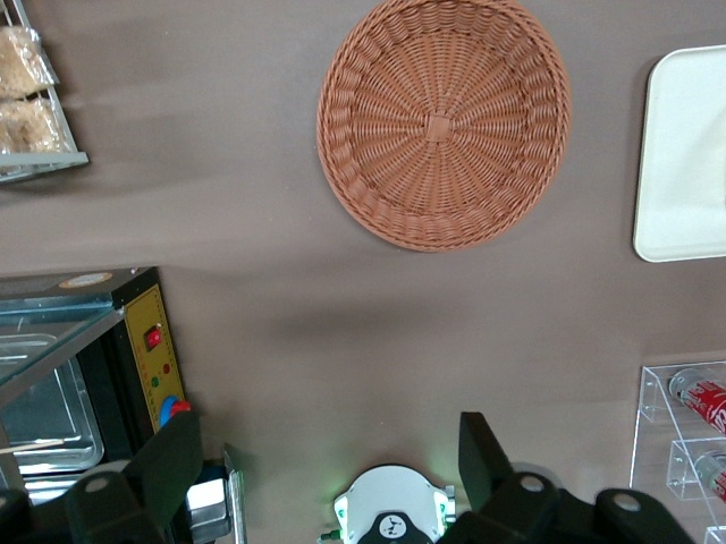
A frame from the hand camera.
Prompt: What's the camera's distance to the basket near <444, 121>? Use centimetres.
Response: Somewhere near 55.1 cm.

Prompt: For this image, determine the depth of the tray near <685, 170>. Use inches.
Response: 22.6 in or so.

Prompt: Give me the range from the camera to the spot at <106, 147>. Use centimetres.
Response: Approximately 57.1 cm.

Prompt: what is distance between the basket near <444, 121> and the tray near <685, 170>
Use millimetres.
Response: roughly 327 mm

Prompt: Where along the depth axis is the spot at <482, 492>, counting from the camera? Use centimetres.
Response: The spot at <482, 492> sits about 11.8 cm away.

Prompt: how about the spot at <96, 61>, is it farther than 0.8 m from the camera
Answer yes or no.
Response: no

